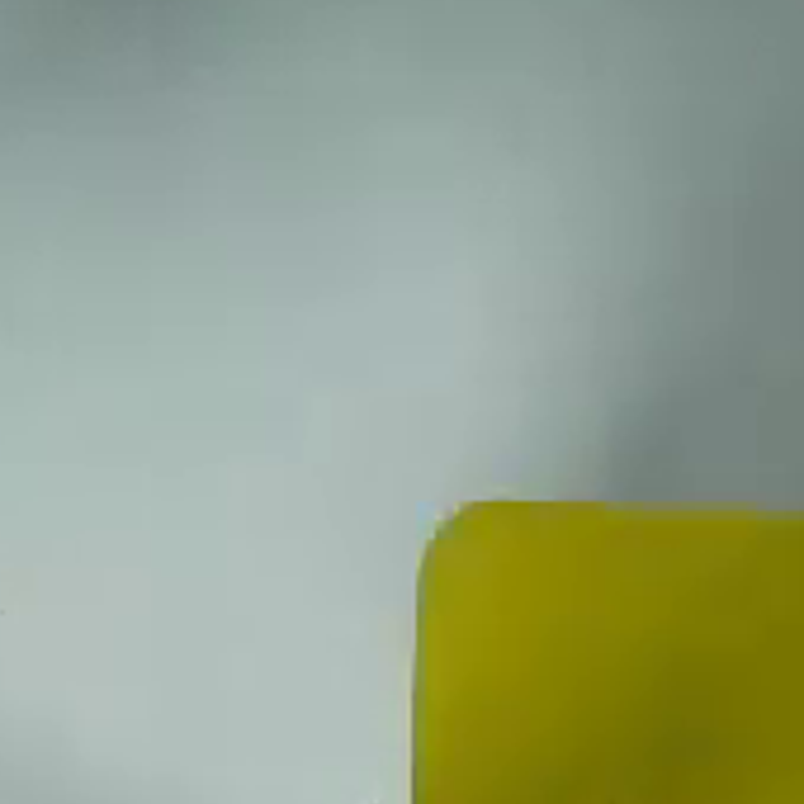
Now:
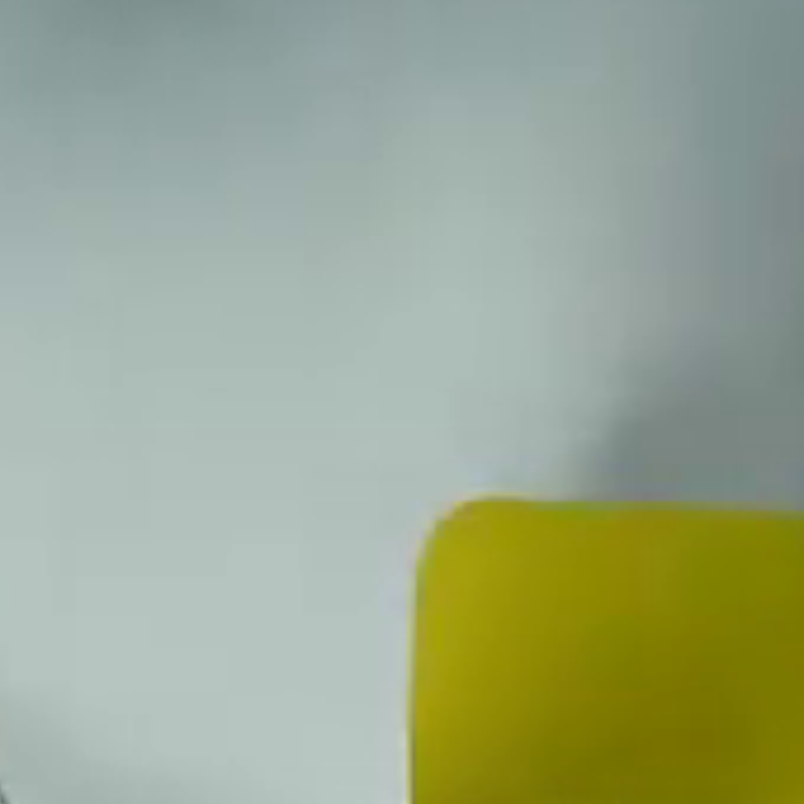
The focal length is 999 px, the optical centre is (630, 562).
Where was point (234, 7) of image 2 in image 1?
[216, 29]
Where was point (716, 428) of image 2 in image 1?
hidden
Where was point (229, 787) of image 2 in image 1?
out of view
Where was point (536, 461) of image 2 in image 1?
hidden
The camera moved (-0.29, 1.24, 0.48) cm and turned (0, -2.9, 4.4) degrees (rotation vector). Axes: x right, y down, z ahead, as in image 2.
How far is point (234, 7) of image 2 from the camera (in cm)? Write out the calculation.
In image 1: (216, 29)
Lens distortion: too large to triangulate
Depth by eye ≈ 18.5 cm
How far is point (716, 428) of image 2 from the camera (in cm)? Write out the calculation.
In image 1: hidden, so can't triangulate
Depth by eye ≈ 18.3 cm
